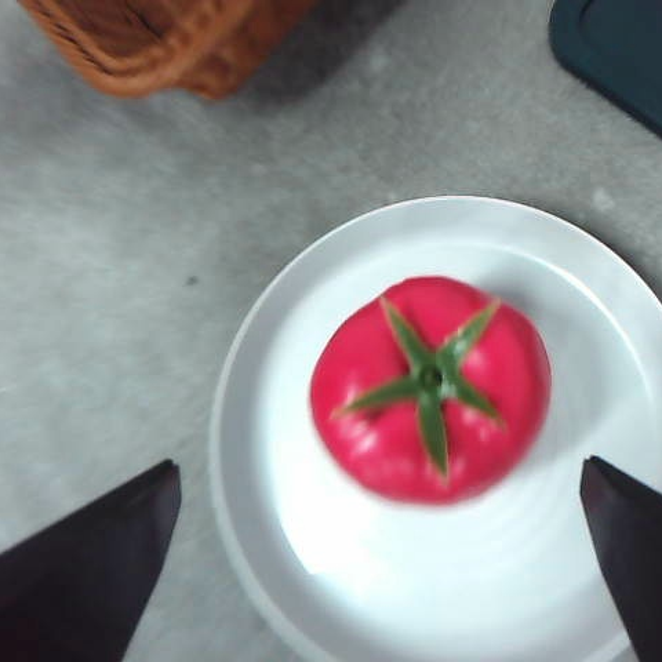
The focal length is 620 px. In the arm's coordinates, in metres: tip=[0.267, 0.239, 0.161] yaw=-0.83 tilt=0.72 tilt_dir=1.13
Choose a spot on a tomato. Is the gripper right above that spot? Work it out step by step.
Tomato: at (430, 388)
Going straight down, the gripper lands at: (455, 490)
Gap right in the picture ~ -0.005 m
Gap up in the picture ~ 0.030 m
Picture right, in the arm's axes = (cos(yaw), sin(yaw)) = (cos(-0.83), sin(-0.83)) = (0.675, -0.738)
Picture up, in the arm's axes = (-sin(yaw), cos(yaw)) = (0.738, 0.675)
Move = gap right * picture right + gap up * picture up = -0.005 * (0.675, -0.738) + 0.030 * (0.738, 0.675) = (0.019, 0.024) m
Target = tip + move = (0.267, 0.239) + (0.019, 0.024) = (0.286, 0.263) m
Length of the move = sqrt(0.019**2 + 0.024**2) = 0.031 m
Lined up (within 0.02 m)? 0.031 >= 0.02, so no
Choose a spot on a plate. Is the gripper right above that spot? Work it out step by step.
Plate: at (617, 345)
Going straight down, the gripper lands at: (455, 490)
Gap right in the picture ~ 0.053 m
Gap up in the picture ~ 0.055 m
Picture right, in the arm's axes = (cos(yaw), sin(yaw)) = (cos(-0.83), sin(-0.83)) = (0.675, -0.738)
Picture up, in the arm's axes = (-sin(yaw), cos(yaw)) = (0.738, 0.675)
Move = gap right * picture right + gap up * picture up = 0.053 * (0.675, -0.738) + 0.055 * (0.738, 0.675) = (0.076, -0.002) m
Target = tip + move = (0.267, 0.239) + (0.076, -0.002) = (0.343, 0.237) m
Length of the move = sqrt(0.076**2 + (-0.002)**2) = 0.076 m
Lined up (within 0.02 m)? 0.076 >= 0.02, so no
